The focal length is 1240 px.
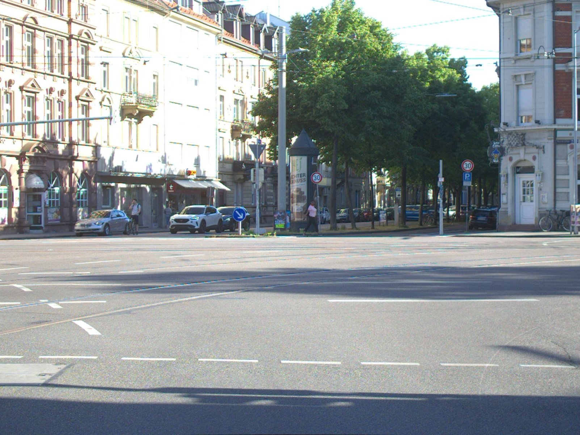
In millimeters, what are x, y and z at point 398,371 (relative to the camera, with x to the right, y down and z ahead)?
(924, 1296, 10571)

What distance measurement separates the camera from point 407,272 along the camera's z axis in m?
22.7

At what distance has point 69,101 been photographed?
72.2 m

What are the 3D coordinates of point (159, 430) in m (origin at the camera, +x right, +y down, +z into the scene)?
(-0.82, 1.34, 7.86)

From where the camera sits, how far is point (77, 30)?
2877 inches

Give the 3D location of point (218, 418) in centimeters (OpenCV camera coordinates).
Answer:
(-47, 133, 826)

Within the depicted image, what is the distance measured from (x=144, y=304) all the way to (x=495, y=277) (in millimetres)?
7739

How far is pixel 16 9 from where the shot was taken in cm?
6623

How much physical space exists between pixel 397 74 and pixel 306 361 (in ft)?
193

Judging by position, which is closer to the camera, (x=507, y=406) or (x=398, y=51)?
(x=507, y=406)

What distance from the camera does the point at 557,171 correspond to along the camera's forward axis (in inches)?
2271

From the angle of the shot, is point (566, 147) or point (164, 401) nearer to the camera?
point (164, 401)

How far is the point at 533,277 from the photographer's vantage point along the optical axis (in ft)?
70.7

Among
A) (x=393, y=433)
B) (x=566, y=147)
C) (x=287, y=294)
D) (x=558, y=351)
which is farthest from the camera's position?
(x=566, y=147)

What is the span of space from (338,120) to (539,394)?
58353 millimetres

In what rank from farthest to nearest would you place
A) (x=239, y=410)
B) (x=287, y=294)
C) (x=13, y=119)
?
(x=13, y=119), (x=287, y=294), (x=239, y=410)

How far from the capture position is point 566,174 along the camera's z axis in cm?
5756

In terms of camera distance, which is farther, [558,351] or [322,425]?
[558,351]

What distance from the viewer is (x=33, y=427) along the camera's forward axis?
782 cm

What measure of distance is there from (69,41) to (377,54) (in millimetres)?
18130

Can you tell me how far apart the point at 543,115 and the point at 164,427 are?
5838 cm

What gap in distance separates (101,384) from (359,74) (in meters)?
59.9

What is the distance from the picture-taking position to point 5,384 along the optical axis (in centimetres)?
927
